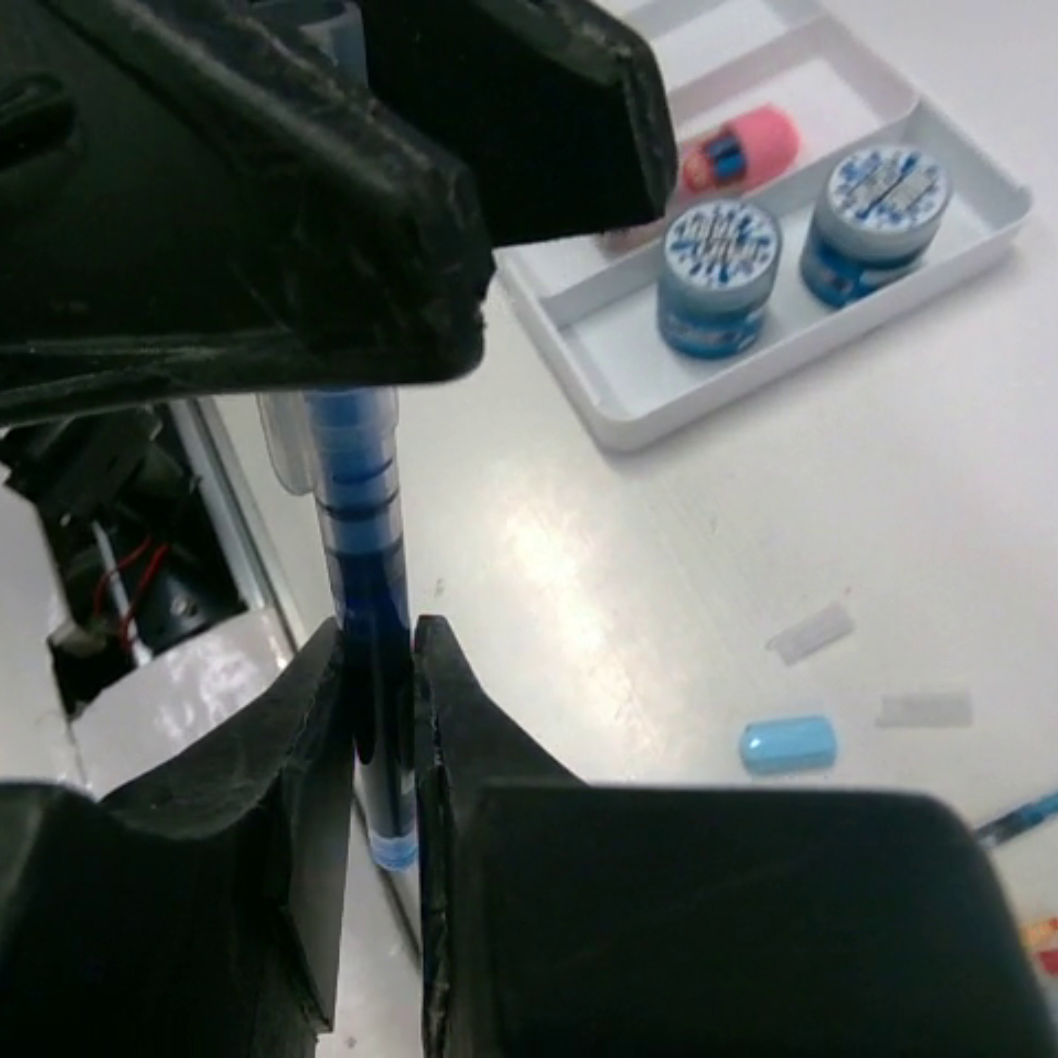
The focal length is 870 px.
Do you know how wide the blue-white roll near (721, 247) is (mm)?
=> 59 millimetres, roughly.
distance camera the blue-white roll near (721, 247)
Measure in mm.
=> Maybe 468 millimetres.
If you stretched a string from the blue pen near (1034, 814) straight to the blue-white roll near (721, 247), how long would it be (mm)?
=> roughly 319 millimetres
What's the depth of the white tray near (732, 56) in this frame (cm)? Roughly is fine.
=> Roughly 60 centimetres.
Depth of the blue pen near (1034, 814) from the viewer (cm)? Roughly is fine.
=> About 40 centimetres from the camera.
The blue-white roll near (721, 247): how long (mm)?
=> It's 88 millimetres long.
